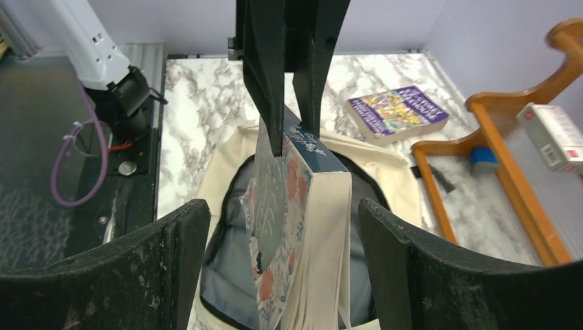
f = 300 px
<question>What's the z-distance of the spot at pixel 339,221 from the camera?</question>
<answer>0.159 m</answer>
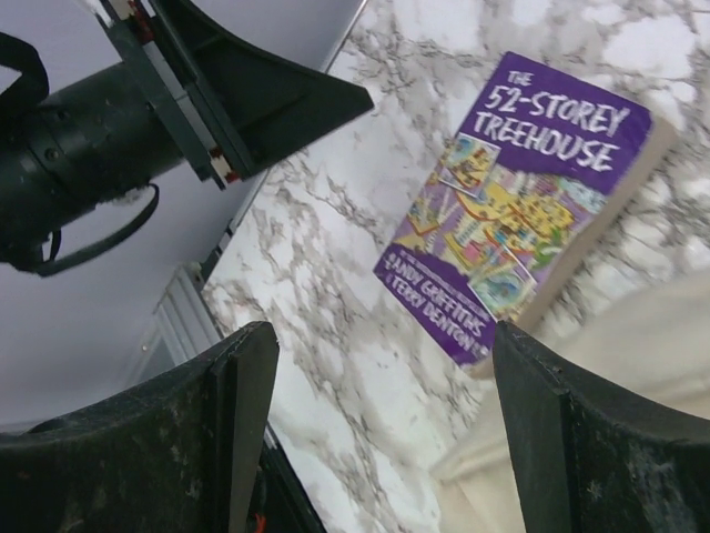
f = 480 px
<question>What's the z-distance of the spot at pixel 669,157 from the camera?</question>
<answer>0.276 m</answer>
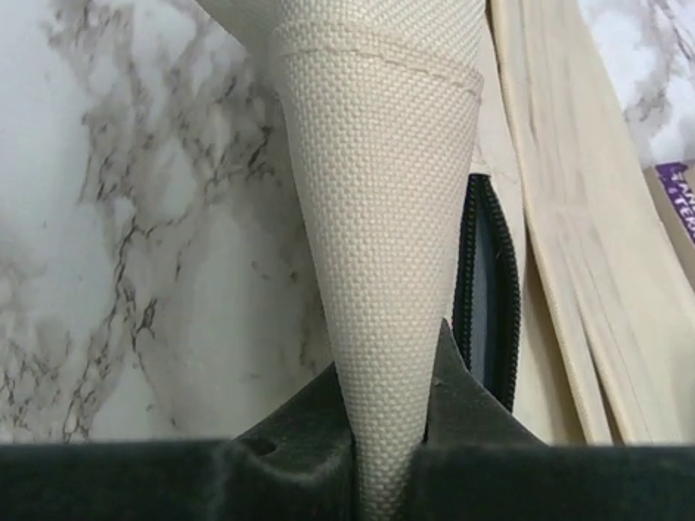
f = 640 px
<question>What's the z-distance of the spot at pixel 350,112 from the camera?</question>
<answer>0.080 m</answer>
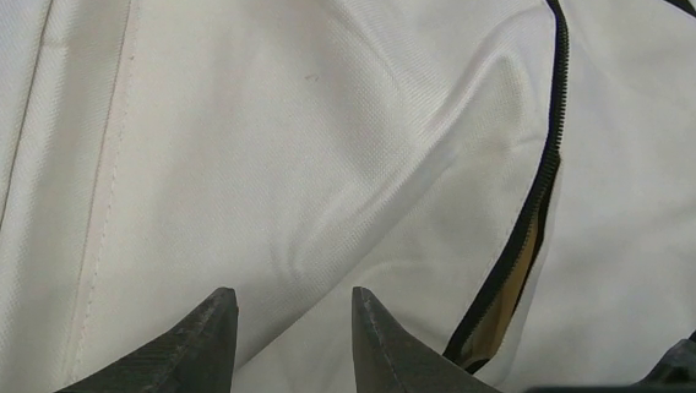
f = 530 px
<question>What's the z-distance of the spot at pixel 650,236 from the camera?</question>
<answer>0.285 m</answer>
